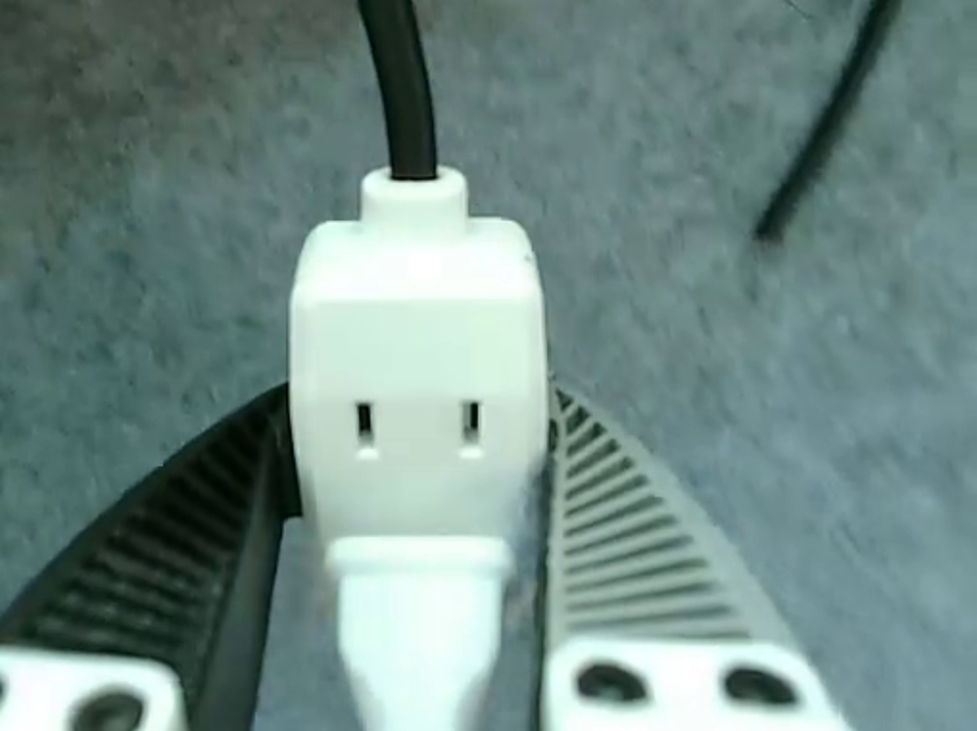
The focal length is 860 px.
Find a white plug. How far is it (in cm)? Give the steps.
Position in the image: (419, 353)
Opposite edges: (296, 455), (542, 455)
Size in the image = 542 − 296 = 246 px
Physical size ≈ 3.3 cm
Distance = focal length × physical size / size in the image = 860 × 3.3 / 246 = 11.5 cm
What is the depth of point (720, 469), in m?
0.192
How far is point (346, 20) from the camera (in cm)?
22.0
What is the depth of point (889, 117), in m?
0.202
